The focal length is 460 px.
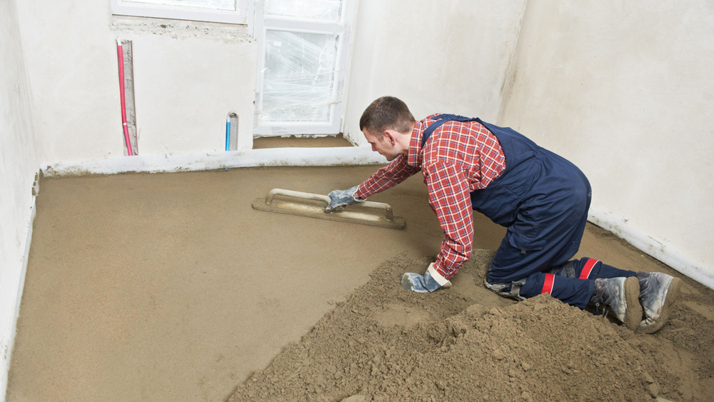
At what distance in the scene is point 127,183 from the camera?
9.25 ft

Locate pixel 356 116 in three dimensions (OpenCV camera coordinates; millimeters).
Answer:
(-3, -671, 3648)

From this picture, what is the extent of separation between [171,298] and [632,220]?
268cm

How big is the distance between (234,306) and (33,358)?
69 cm

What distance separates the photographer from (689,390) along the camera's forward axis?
1.68 m

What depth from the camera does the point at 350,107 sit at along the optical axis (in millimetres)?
3727

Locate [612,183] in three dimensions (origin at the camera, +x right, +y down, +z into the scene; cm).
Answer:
(164, -11, 294)

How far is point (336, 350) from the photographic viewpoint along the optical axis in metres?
1.72

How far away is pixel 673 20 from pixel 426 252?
6.20 ft

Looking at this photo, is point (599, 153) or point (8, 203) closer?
point (8, 203)

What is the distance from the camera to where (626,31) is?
9.15 feet

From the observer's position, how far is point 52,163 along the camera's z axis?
108 inches

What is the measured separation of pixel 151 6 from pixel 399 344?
7.72 ft

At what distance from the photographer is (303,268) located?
2.24 metres

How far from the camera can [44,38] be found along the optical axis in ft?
8.13

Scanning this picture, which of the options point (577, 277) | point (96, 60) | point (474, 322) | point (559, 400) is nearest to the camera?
point (559, 400)

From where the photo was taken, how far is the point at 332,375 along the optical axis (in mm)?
1595

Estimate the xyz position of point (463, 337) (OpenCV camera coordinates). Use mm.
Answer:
(382, 488, 1640)

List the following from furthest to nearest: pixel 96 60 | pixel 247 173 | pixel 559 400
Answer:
pixel 247 173, pixel 96 60, pixel 559 400

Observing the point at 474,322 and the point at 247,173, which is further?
the point at 247,173

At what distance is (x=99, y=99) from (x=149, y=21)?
1.80 feet

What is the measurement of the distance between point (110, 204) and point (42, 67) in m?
0.84

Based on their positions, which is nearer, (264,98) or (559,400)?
(559,400)
